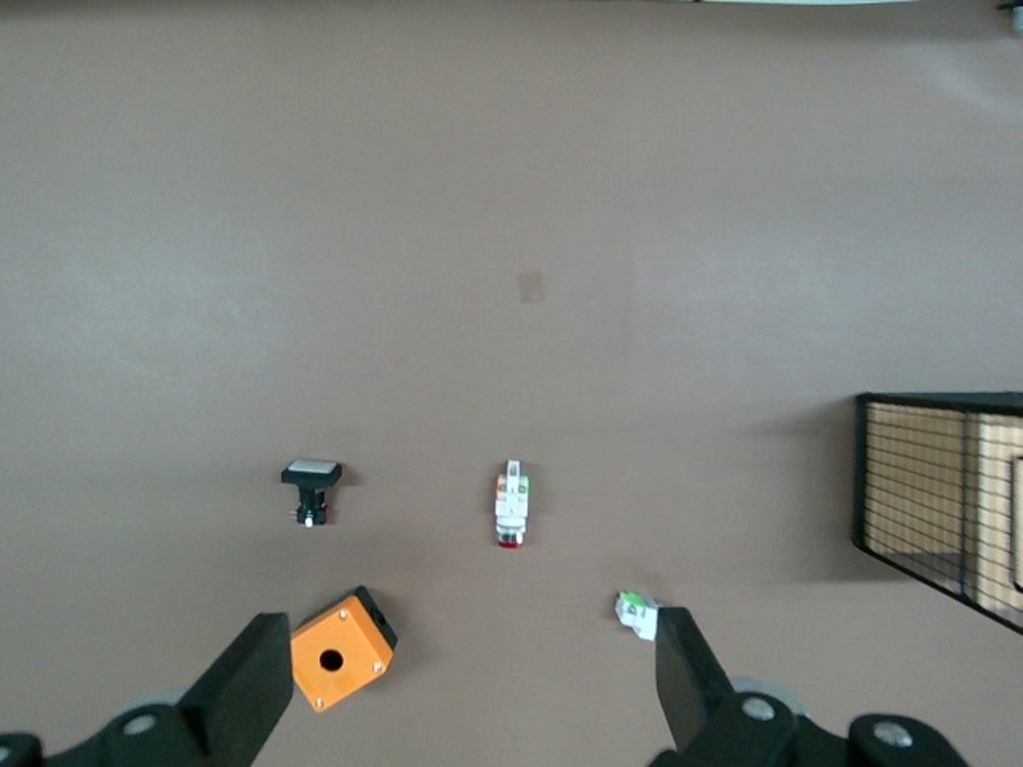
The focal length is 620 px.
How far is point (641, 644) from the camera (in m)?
0.62
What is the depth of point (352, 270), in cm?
60.8
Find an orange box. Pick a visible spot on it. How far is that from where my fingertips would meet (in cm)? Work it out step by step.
Where the fingertips would meet: at (477, 624), depth ≈ 16.4 cm
Orange box: at (341, 649), depth ≈ 56.1 cm
Ahead = object depth - fingertip depth = 56.1 - 16.4 = 39.7 cm
Right of the fingertips ≈ -14.9 cm
Down from the fingertips ≈ 17.4 cm
Distance = √(ahead² + right² + down²) = √(39.7² + (-14.9)² + 17.4²) = 45.8 cm
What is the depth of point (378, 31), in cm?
59.6
